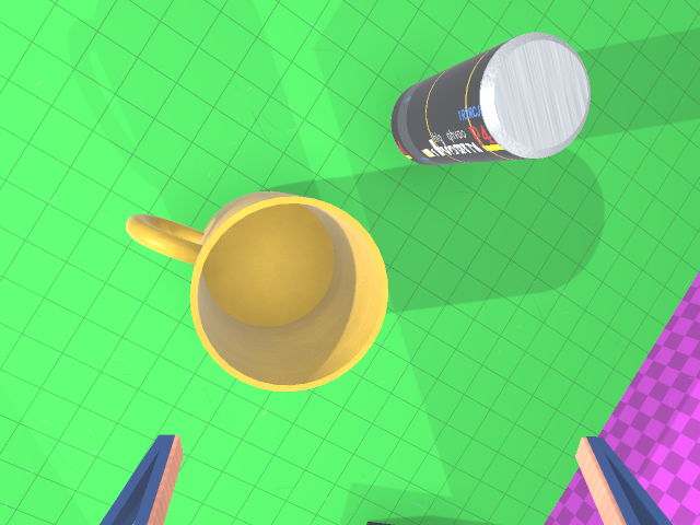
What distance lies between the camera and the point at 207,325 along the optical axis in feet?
0.87

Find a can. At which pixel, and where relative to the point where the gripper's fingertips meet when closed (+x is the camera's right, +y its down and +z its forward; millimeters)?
(497, 105), offset (55, -106, 113)

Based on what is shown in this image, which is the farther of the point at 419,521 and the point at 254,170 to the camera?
the point at 419,521

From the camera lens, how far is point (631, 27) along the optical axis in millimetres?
396

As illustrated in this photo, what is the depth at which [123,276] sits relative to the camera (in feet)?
1.12

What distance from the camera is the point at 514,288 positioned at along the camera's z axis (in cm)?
40.3

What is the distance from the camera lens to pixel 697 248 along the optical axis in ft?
1.43

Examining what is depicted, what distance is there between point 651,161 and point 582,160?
57 mm

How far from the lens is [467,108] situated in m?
0.25

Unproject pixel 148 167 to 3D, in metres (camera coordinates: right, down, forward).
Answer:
(-0.119, -0.056, 0.336)

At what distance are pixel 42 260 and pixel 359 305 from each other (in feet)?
0.61

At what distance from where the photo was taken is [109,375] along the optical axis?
34.7 centimetres

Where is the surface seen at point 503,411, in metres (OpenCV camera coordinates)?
(0.112, 0.109, 0.416)

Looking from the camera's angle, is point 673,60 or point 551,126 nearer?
point 551,126

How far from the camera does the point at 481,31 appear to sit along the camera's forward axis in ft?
1.22

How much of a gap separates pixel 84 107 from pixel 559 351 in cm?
35.5

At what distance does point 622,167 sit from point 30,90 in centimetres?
38.7

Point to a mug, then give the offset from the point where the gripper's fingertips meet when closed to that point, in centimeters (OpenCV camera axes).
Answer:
[278, 287], offset (-5.2, -2.5, 23.4)

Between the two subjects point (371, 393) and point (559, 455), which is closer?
point (371, 393)
